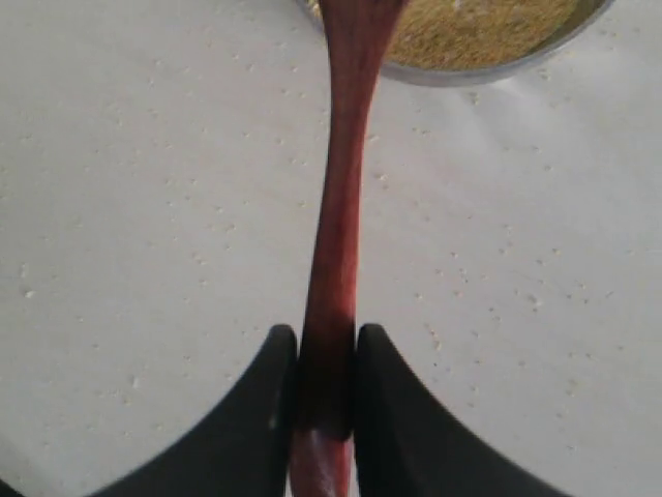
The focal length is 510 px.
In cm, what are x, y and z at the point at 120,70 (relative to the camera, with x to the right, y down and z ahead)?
(-10.7, -8.0, 26.5)

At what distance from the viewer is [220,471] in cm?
6.4

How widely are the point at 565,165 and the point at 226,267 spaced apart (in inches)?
6.76

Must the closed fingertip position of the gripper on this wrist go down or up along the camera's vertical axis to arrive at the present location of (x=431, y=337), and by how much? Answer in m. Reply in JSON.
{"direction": "down", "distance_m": 0.022}

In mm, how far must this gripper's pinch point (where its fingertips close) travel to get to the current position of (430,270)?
138

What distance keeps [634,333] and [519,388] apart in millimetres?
58

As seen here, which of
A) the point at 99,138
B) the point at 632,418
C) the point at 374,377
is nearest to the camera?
the point at 374,377

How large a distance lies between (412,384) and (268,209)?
0.177m

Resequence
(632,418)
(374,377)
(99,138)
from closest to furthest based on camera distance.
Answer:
1. (374,377)
2. (632,418)
3. (99,138)

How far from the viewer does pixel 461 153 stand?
245 millimetres

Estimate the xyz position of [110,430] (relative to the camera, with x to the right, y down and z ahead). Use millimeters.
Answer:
(-115, 107, 272)

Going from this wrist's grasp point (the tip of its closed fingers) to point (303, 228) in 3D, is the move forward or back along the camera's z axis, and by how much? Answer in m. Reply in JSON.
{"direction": "forward", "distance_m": 0.135}

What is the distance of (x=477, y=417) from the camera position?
0.247 meters

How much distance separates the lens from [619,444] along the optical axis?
239mm

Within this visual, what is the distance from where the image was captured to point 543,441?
24.3cm

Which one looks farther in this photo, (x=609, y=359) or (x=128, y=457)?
(x=128, y=457)

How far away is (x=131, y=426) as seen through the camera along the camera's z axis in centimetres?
27.0

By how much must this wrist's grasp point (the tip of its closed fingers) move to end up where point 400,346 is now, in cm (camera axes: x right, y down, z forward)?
(3.6, 2.7, 13.1)

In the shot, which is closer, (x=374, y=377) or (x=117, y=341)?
(x=374, y=377)

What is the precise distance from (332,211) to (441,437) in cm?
4.9

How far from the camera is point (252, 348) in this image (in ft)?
0.855

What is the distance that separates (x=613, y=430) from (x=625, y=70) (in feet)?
0.544

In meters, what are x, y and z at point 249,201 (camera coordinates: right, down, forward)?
(-0.040, -0.013, 0.259)

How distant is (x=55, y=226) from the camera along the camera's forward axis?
0.272 meters

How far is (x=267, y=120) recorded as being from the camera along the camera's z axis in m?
0.256

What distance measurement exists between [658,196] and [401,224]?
116 mm

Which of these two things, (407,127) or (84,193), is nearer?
(407,127)
